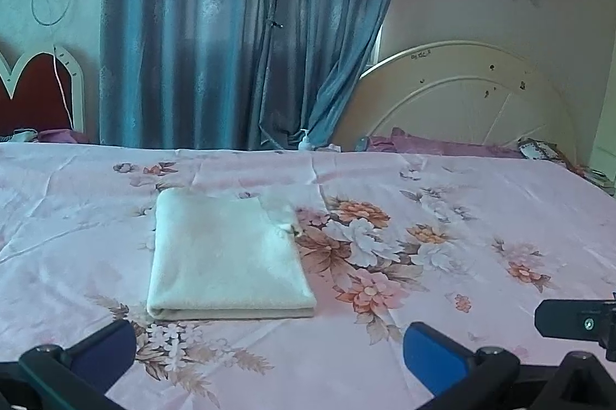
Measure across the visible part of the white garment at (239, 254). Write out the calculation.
Actual size ≈ 17.9 cm
Endpoints: (155, 254), (298, 254)
Size in pixels = 298 - 155 = 143 px
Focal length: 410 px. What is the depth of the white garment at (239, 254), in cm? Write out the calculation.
Distance from the camera = focal length * actual size / size in pixels = 410 * 17.9 / 143 = 51.3 cm
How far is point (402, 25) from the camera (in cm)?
187.8
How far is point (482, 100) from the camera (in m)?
2.093
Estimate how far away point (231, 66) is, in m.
1.812
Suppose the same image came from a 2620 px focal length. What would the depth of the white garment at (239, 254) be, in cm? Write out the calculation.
Distance from the camera = focal length * actual size / size in pixels = 2620 * 17.9 / 143 = 328.0 cm
